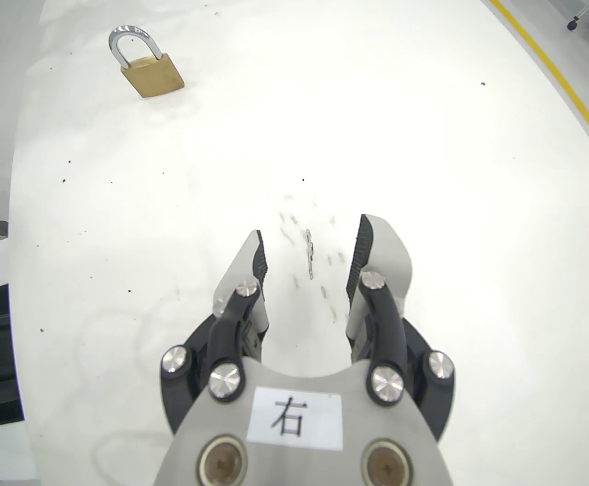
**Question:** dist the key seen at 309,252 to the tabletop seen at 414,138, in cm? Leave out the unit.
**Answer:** 13.7

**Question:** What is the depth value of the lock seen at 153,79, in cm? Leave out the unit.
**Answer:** 20.0

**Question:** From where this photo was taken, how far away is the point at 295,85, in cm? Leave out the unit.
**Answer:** 20.9

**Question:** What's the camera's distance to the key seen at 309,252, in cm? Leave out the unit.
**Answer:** 16.6

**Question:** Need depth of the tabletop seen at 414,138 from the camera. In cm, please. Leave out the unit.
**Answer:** 18.9

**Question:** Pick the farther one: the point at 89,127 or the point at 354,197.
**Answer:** point at 89,127

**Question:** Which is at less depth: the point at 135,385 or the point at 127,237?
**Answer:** point at 135,385

